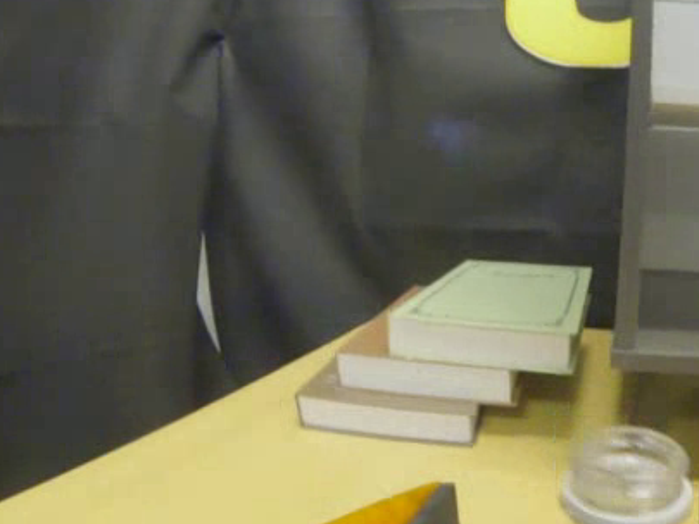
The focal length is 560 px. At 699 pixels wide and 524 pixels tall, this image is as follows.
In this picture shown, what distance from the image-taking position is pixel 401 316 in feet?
1.742

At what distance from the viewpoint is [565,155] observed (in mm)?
781

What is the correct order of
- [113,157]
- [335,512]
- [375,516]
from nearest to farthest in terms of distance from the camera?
[375,516] → [335,512] → [113,157]

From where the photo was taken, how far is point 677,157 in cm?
54.7

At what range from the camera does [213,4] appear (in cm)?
97.1

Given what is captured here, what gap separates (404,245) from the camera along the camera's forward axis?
0.944 metres

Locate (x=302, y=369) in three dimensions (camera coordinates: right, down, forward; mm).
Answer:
(-67, 155, 705)

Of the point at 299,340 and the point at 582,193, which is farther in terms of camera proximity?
the point at 299,340

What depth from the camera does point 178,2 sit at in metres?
0.913

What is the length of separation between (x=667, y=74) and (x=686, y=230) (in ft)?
0.732

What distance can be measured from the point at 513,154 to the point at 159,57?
0.670 metres

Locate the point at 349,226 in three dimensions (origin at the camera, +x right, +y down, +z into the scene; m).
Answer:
(-0.001, -0.069, 0.978)

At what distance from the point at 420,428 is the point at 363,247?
20.28 inches

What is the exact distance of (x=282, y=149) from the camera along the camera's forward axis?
1.009 metres

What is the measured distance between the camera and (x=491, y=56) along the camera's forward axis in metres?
0.811

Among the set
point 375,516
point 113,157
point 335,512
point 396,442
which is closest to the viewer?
point 375,516

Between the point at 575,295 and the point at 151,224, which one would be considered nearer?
the point at 575,295

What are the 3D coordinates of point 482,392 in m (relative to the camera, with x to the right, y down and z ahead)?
(0.121, 0.144, 0.510)

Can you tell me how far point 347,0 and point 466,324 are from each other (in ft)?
2.442

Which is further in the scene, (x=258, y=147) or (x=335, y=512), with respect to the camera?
(x=258, y=147)

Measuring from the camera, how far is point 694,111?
1.114ft

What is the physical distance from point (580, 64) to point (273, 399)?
0.691m

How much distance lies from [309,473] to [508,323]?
0.248m
